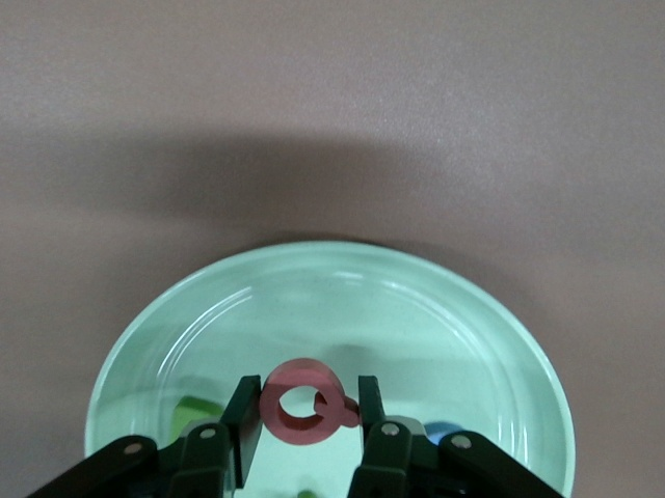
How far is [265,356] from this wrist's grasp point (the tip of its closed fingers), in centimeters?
2.6

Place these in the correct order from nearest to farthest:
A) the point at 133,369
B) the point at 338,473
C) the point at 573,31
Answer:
the point at 573,31, the point at 133,369, the point at 338,473

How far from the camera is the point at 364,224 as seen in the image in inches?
6.43

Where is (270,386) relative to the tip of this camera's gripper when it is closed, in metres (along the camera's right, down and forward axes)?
(-0.013, -0.009, -0.013)

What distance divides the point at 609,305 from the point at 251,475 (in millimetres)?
177

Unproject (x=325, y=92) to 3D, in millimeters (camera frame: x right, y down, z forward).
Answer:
(-3, -60, 152)

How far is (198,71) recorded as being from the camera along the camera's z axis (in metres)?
0.151

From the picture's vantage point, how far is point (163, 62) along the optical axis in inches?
5.93

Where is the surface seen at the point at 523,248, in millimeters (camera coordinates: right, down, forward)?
(77, -1, 164)

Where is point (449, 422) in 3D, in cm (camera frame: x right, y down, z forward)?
(5.1, 7.7, 17.9)

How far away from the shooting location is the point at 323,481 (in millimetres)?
189

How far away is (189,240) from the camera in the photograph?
167mm

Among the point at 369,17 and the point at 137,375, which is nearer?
the point at 369,17

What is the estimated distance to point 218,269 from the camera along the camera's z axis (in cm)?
14.3

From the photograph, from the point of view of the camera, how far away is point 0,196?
0.540ft

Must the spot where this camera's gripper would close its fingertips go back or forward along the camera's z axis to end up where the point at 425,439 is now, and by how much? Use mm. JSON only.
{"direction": "back", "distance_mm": 45}

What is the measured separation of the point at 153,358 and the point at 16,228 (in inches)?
3.14

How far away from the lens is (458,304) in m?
0.156

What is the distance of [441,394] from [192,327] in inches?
4.36

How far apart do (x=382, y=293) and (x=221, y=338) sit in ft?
0.235

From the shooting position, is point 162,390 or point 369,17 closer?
point 369,17

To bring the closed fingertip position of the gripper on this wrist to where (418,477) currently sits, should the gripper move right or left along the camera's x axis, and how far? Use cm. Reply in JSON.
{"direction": "right", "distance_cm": 3.2}

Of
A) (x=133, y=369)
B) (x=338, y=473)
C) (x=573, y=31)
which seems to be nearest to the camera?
(x=573, y=31)

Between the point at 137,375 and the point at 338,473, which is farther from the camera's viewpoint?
the point at 338,473

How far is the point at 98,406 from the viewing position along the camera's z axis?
0.525ft

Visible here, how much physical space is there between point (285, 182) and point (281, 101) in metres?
0.031

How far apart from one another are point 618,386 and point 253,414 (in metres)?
0.159
